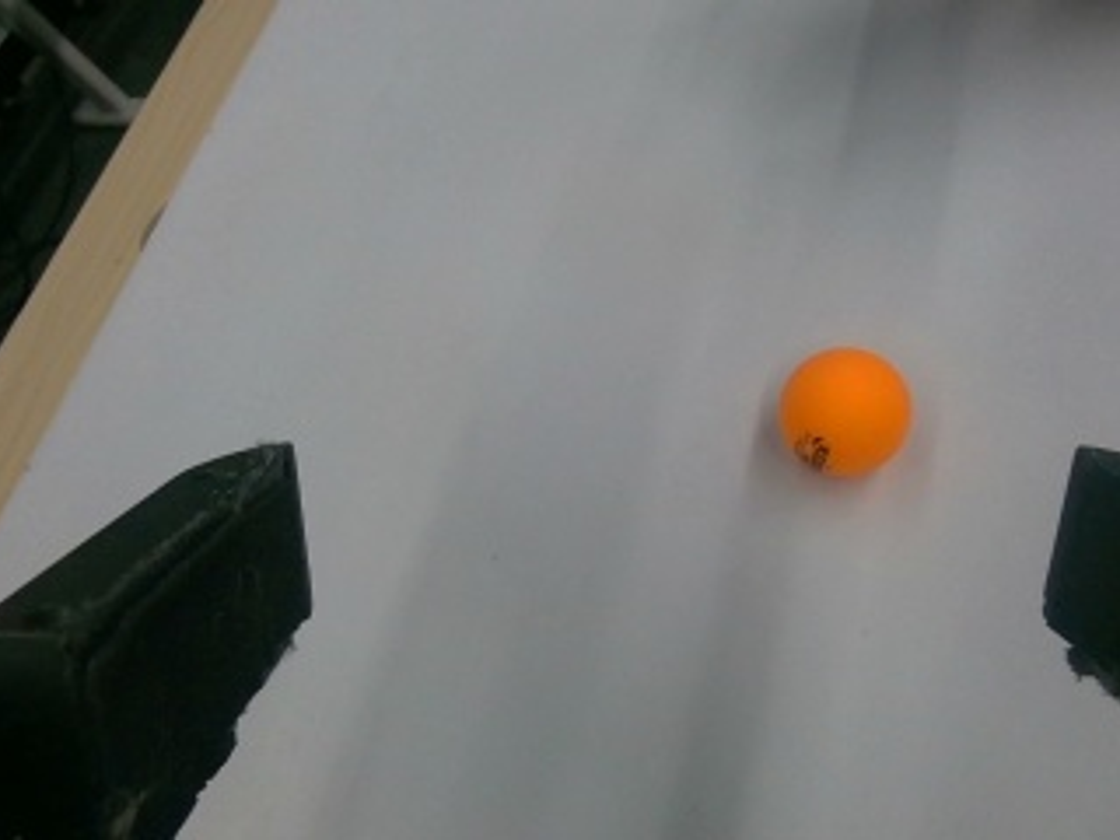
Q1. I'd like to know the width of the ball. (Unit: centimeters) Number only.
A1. 3.9

